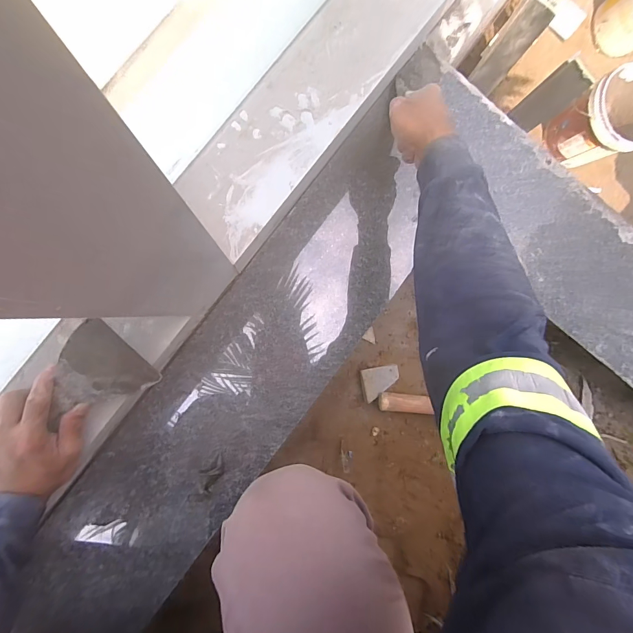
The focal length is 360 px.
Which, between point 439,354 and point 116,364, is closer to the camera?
point 439,354

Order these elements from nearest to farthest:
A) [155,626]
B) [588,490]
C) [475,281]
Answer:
[588,490]
[475,281]
[155,626]

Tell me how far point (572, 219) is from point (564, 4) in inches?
76.57

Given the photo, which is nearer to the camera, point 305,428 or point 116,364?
point 116,364

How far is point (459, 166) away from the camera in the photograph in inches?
14.17

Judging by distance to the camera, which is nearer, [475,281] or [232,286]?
[475,281]

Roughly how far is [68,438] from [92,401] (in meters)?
0.05

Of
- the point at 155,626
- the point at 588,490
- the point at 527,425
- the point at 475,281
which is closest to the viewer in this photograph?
the point at 588,490

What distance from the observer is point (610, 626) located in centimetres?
13.1

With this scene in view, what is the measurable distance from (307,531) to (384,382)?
0.40 meters

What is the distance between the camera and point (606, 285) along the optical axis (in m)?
0.59

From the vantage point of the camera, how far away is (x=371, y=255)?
0.55 m

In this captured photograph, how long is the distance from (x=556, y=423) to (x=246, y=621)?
26.5 centimetres

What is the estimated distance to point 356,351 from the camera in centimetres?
67.5

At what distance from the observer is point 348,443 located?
638 mm

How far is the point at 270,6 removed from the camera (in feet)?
1.79

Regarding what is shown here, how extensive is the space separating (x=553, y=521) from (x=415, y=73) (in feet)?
2.03

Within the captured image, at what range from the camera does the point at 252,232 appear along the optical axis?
1.473 feet

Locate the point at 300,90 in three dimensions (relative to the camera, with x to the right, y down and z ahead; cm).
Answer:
(-2.0, -29.0, 46.1)

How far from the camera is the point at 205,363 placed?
51.5cm

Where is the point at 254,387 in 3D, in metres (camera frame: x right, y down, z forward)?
(-0.090, 0.103, 0.521)

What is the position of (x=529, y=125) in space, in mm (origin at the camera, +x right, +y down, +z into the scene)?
(671, -602, 1132)

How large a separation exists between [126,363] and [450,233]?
35.8cm
